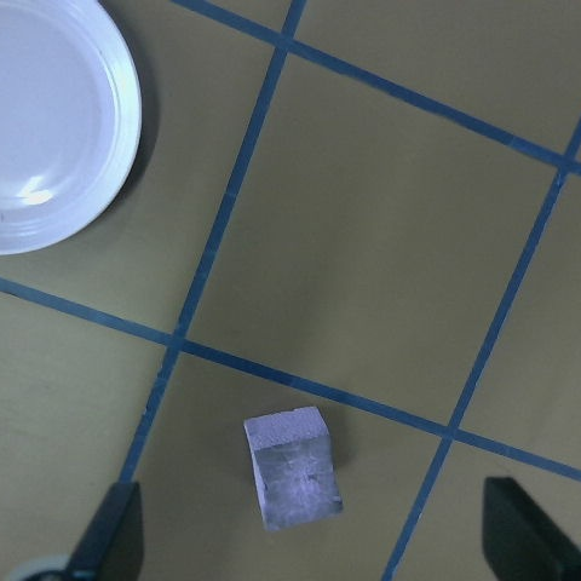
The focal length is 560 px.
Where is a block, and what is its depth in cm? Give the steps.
Position in the image: (289, 442)
Opposite edges: (282, 411), (304, 522)
Size in the image = sqrt((304 - 282)^2 + (522 - 411)^2) = 113 px
Actual size ≈ 8.2 cm
Depth = focal length * actual size / size in the image = 560 * 8.2 / 113 = 40.6 cm
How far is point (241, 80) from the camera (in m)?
0.41
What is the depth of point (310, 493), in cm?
39.7
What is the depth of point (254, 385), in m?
0.44
